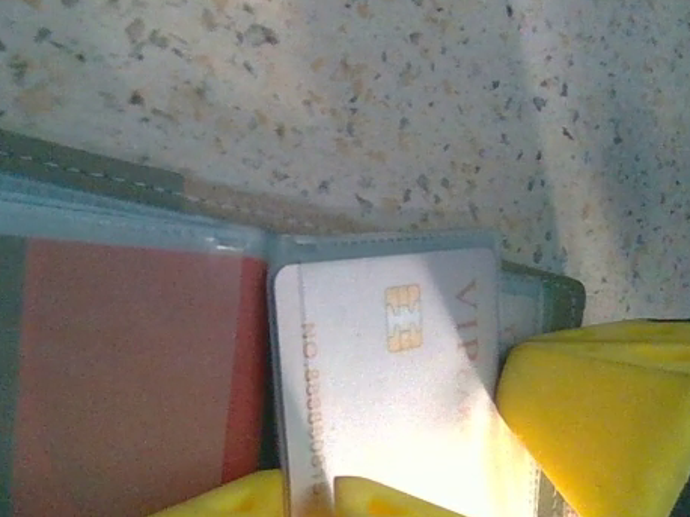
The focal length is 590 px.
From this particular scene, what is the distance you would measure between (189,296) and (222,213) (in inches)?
0.63

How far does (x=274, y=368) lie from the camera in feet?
0.30

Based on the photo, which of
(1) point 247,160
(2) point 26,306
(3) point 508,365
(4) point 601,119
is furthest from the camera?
(4) point 601,119

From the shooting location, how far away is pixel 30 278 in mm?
72

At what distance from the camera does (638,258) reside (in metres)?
0.16

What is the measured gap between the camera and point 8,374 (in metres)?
0.07

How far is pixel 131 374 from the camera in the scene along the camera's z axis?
0.260 ft

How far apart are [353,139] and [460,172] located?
27 millimetres

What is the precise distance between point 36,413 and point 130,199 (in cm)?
3.2

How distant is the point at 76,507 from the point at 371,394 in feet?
0.16

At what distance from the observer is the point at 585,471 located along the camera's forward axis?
10.3 cm

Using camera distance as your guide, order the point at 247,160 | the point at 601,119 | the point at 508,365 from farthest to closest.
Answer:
the point at 601,119, the point at 508,365, the point at 247,160

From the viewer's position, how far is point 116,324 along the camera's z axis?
0.08 metres

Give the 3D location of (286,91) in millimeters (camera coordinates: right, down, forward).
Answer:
(-10, -28, 100)

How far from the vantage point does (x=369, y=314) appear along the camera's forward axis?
0.330 ft

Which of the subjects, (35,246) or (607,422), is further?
(607,422)

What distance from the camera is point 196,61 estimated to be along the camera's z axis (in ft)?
0.30

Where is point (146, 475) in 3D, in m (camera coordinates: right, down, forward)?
(-0.028, 0.031, 0.080)

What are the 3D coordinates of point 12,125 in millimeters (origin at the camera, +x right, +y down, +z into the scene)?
(-44, -18, 76)

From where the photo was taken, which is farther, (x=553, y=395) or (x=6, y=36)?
(x=553, y=395)

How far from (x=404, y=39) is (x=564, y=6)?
0.05 meters

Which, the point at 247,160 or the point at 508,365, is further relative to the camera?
the point at 508,365
